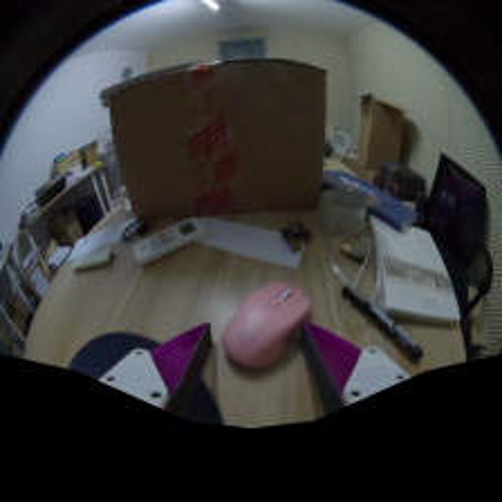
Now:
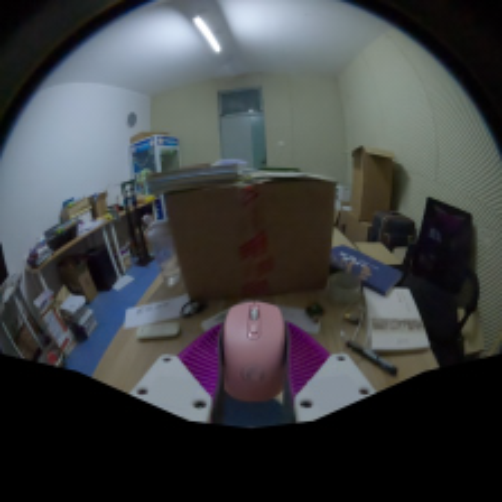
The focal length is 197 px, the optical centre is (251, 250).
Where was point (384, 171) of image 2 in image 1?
[394, 122]
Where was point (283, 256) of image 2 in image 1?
[251, 153]
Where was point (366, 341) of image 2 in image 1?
[375, 293]
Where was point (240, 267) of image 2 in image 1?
[191, 170]
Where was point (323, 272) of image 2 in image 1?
[313, 185]
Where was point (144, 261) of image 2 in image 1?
hidden
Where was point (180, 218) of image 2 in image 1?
[121, 117]
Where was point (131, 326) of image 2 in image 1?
[74, 257]
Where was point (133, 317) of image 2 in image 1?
[79, 247]
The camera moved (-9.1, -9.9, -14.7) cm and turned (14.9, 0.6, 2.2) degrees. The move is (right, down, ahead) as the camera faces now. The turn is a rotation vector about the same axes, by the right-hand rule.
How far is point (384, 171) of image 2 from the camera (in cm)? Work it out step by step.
Match in image 1: (394, 122)
Lens distortion: too large to triangulate
Depth ≈ 158.7 cm
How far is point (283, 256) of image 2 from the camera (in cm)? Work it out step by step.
Match in image 1: (251, 153)
Lens distortion: too large to triangulate
Depth ≈ 50.1 cm
